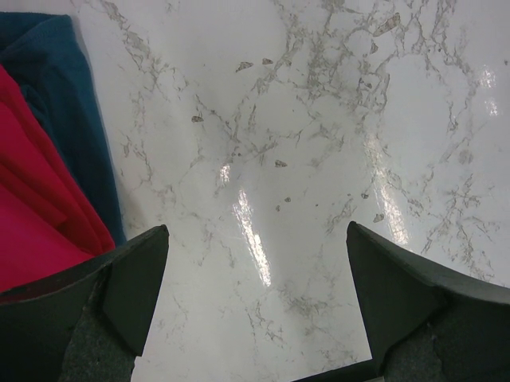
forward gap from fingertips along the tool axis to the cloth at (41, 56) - 6.6 inches
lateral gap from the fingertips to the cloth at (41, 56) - Left 7.0 inches
